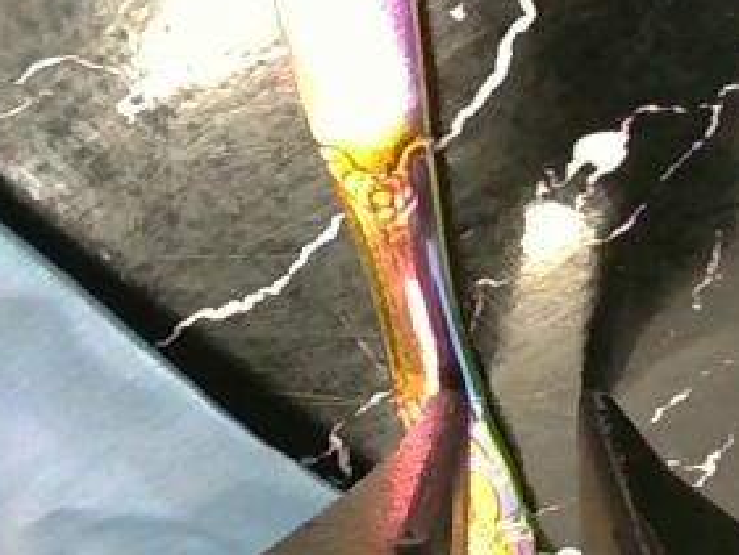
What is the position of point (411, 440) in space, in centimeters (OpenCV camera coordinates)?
(0.5, 1.9, 12.3)

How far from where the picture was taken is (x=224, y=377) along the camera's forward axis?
0.534 feet

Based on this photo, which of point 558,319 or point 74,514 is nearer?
point 558,319

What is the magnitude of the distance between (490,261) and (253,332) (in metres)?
0.038

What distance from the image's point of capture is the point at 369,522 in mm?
97

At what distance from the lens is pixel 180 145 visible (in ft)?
0.453

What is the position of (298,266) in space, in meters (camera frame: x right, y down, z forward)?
(-0.009, -0.001, 0.146)

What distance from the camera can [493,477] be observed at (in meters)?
0.162

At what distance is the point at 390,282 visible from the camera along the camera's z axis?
14.3cm

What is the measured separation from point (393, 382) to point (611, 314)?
0.116 feet

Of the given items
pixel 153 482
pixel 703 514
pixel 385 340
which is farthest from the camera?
pixel 153 482

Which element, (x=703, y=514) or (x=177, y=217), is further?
(x=177, y=217)

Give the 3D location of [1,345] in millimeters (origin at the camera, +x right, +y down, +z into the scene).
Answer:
(-54, 10, 162)

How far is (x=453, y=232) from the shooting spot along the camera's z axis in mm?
138

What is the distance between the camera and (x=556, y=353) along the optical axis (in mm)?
147

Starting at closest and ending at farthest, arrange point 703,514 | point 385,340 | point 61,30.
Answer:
point 703,514 < point 61,30 < point 385,340

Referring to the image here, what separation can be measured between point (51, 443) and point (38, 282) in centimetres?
3.4

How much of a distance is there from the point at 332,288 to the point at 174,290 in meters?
0.023

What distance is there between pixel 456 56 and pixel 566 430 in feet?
0.208

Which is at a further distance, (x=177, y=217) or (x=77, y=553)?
(x=77, y=553)

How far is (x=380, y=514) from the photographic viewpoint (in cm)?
9.9

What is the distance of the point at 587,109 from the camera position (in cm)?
12.2

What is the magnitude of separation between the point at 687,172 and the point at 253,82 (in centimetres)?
5.5
